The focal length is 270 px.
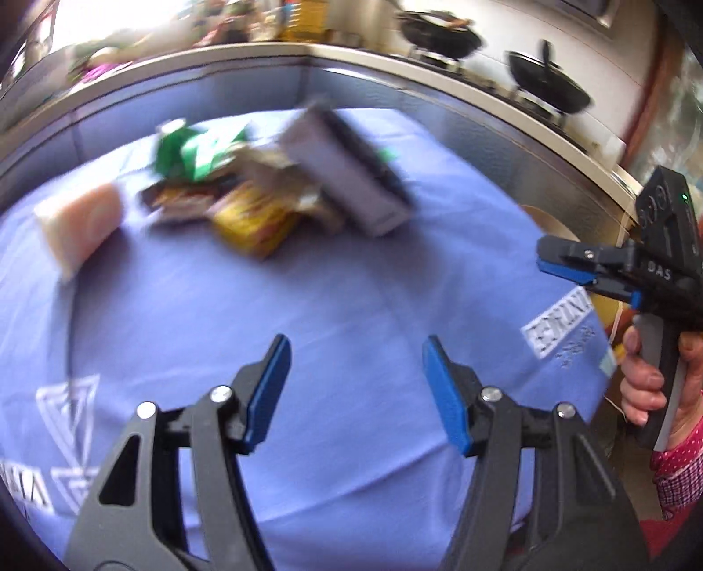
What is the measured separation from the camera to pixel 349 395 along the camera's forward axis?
15.3 centimetres

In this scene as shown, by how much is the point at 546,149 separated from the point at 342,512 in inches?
29.60

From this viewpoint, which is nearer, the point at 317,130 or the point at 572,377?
the point at 317,130

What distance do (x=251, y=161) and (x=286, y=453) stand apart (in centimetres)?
19.0

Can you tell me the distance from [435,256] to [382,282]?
6.5 centimetres

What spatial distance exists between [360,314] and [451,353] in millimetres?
73

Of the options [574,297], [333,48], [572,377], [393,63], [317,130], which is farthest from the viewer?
[333,48]

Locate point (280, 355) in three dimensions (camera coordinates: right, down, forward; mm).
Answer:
(-30, 30, 101)

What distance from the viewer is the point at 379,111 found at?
0.45 metres

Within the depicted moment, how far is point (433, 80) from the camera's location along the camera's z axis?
544mm

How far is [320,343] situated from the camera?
170 millimetres

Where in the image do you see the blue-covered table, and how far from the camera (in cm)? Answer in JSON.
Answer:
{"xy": [307, 308], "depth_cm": 18.3}

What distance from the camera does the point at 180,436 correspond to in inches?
2.37

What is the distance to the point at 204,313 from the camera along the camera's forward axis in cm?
16.2

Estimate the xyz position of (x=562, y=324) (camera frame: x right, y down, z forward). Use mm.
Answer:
(225, 49, 231)

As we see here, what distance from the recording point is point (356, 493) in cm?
11.7

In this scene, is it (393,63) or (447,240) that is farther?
(393,63)

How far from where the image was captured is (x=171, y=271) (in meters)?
0.17
